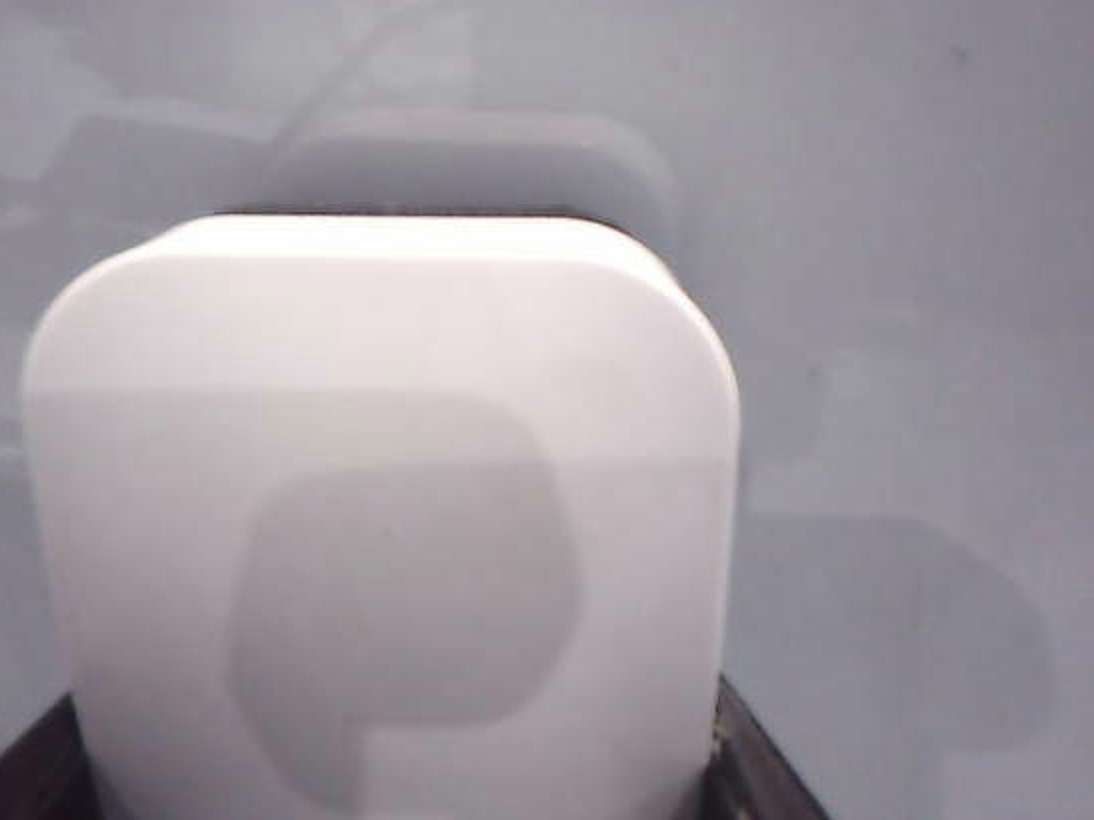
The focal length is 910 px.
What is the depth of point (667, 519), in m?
0.082
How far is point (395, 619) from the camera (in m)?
0.085
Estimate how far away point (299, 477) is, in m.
0.081
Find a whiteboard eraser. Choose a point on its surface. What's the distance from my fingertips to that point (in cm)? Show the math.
Where the fingertips would meet: at (412, 695), depth: about 9.6 cm
Whiteboard eraser: at (385, 507), depth: about 8.2 cm
Forward = object depth - fingertip depth = 8.2 - 9.6 = -1.4 cm
Right of the fingertips: about -0.1 cm
Down from the fingertips: about -2.2 cm
Distance = sqrt(forward^2 + right^2 + down^2) = sqrt((-1.4)^2 + (-0.1)^2 + (-2.2)^2) = 2.6 cm
